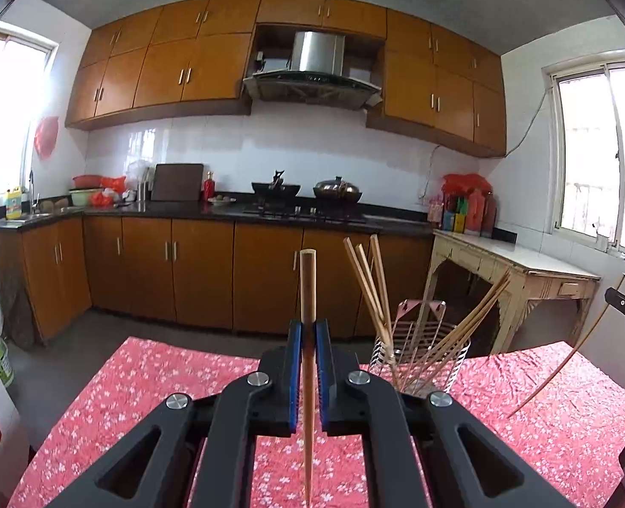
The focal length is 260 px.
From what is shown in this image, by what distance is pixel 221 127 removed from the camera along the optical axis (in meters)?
1.735

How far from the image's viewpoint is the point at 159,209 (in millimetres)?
1400

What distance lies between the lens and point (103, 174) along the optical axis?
5.568 ft

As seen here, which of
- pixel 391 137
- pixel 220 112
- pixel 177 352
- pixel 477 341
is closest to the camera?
pixel 177 352

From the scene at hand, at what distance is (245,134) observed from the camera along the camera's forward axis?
1.767 m

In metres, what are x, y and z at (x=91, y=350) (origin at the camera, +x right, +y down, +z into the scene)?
(-1.239, 0.530, 1.010)

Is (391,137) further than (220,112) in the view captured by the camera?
Yes

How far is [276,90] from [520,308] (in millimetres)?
1791

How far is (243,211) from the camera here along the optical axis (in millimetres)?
1486

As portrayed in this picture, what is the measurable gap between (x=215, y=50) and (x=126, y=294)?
171.5 centimetres

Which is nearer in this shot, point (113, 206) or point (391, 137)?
point (113, 206)

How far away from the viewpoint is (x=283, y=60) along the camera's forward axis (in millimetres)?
1633

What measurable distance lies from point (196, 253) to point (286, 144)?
3.332 feet

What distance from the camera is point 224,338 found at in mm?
1484

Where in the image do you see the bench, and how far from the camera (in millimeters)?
(161,380), 332 millimeters

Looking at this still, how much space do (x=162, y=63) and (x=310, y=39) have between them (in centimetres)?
102.6

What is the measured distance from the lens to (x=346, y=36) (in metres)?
1.358

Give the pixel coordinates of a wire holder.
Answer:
(421, 358)

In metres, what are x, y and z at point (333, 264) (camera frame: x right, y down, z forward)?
(0.116, 0.059, 1.463)
